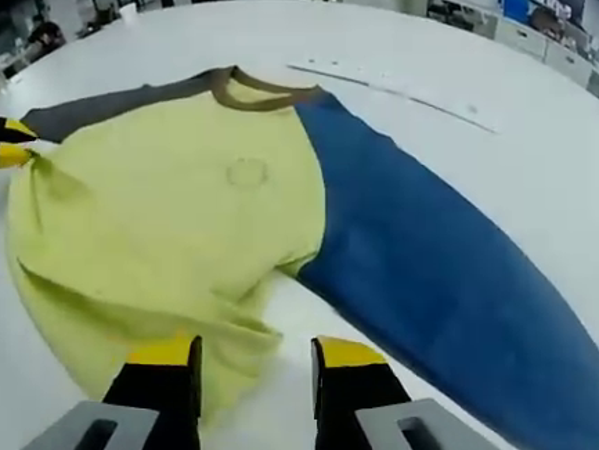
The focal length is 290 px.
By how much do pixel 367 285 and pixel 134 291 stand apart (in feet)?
0.435

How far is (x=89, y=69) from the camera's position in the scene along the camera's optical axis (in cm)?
49.3

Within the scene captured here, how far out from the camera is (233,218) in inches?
7.45

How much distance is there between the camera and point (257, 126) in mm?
262

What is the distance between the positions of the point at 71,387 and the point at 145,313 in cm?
7.7

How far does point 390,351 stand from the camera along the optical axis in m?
0.140

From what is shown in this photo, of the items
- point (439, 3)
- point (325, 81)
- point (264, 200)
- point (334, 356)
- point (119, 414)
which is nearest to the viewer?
point (119, 414)

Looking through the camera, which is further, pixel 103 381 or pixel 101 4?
pixel 101 4

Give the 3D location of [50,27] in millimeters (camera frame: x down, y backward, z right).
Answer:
(-3389, -2705, -4077)

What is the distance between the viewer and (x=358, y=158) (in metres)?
0.230

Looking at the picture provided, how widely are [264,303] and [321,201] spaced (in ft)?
0.260

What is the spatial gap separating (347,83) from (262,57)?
159mm

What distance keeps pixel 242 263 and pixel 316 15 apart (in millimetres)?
691

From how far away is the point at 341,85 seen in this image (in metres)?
0.323

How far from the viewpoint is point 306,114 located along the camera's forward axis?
0.271 meters

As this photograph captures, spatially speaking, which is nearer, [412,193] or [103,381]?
[103,381]

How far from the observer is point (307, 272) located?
167 mm

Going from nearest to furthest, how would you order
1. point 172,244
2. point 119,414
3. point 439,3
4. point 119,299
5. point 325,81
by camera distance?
point 119,414, point 119,299, point 172,244, point 325,81, point 439,3

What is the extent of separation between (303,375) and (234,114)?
247mm

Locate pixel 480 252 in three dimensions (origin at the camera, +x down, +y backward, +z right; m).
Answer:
(0.020, -0.172, 0.124)

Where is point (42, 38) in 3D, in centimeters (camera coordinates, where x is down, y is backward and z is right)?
(-315.5, -267.2, -417.4)

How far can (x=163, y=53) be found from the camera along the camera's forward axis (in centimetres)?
46.9
